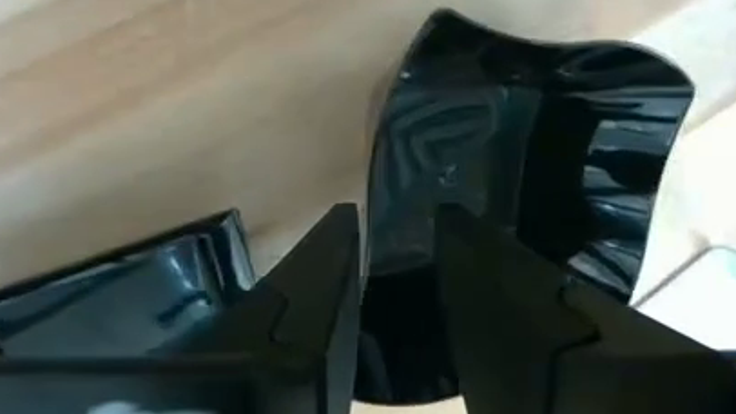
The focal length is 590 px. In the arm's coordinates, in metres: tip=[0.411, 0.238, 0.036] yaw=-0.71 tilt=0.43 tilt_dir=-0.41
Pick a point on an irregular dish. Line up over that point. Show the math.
Irregular dish: pixel (539, 157)
Spot straight below the gripper: (331, 173)
Error right in the image ≈ 0.046 m
Error up in the image ≈ 0.005 m
Image right, in the arm's axes = (cos(yaw), sin(yaw)) = (cos(-0.71), sin(-0.71)) = (0.758, -0.652)
Image up, in the arm's axes = (-sin(yaw), cos(yaw)) = (0.652, 0.758)
Move = error right × image right + error up × image up = 0.046 × (0.758, -0.652) + 0.005 × (0.652, 0.758) = (0.038, -0.026) m
New position = tip + move = (0.411, 0.238) + (0.038, -0.026) = (0.449, 0.212) m
Length of the move = √(0.038² + (-0.026)²) = 0.046 m
Lined up already (within 0.02 m)? 0.046 ≥ 0.02, so no
